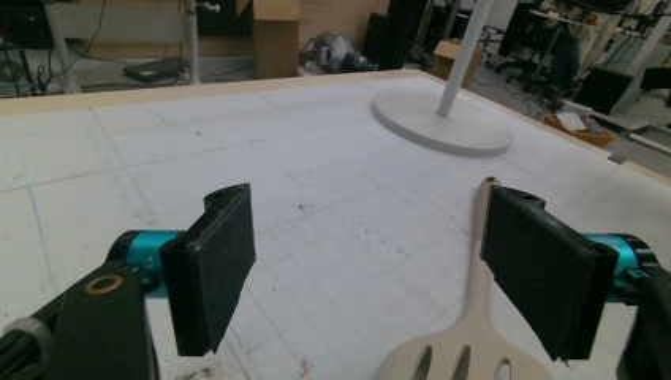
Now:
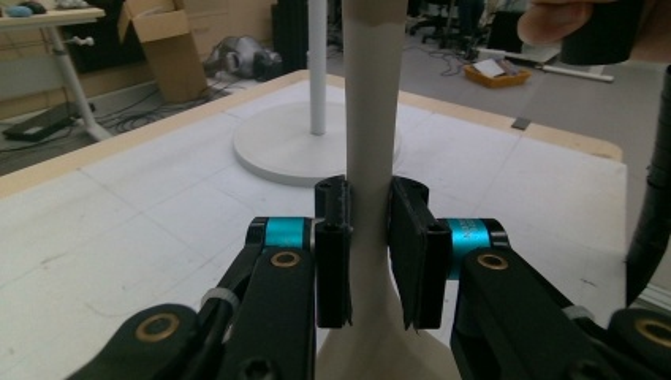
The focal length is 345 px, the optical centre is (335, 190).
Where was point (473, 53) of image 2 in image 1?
[558, 103]
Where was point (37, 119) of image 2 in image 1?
[151, 65]
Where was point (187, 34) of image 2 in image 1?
[295, 21]
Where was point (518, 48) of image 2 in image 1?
[607, 109]
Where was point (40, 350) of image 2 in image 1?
[263, 188]
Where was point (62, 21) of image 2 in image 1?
out of view
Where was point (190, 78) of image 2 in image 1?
[285, 61]
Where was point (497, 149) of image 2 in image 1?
[597, 167]
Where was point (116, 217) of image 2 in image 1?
[292, 129]
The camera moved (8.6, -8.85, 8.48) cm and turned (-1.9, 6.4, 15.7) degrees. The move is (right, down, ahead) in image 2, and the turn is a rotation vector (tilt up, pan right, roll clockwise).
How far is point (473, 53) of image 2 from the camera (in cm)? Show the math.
Same point in image 1: (558, 103)
Lens distortion: small
Without the rotation = (558, 103) rotated by (1.9, -6.4, -15.7) degrees = (478, 47)
Disparity in y = 47 - 53 = -6 px, too small to triangulate
Depth ≈ 316.6 cm
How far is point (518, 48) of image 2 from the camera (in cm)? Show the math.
Same point in image 1: (607, 109)
Lens distortion: small
Without the rotation = (607, 109) rotated by (1.9, -6.4, -15.7) degrees = (522, 42)
Disparity in y = 42 - 48 = -6 px, too small to triangulate
Depth ≈ 313.5 cm
